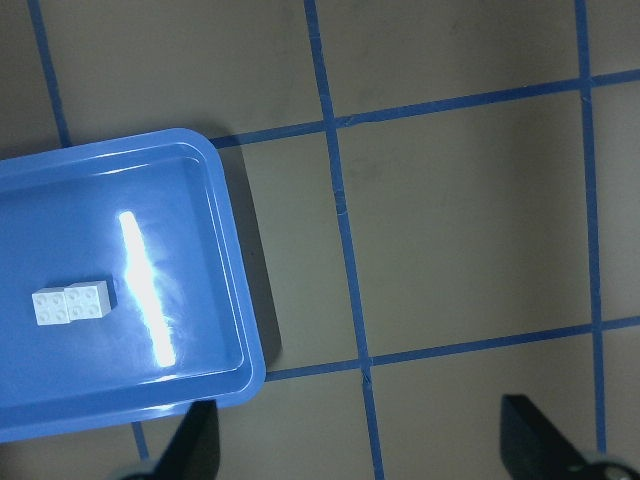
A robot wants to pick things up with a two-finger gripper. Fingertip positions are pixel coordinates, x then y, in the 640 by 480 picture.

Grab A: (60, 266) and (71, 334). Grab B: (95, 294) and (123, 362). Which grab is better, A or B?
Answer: A

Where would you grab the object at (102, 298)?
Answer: [[68, 273], [82, 326]]

